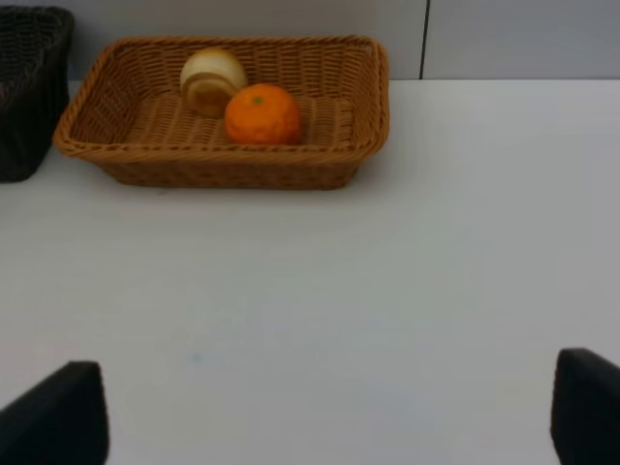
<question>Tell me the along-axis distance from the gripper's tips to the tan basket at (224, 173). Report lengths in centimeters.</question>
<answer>40.4</answer>
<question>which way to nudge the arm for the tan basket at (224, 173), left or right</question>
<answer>left</answer>
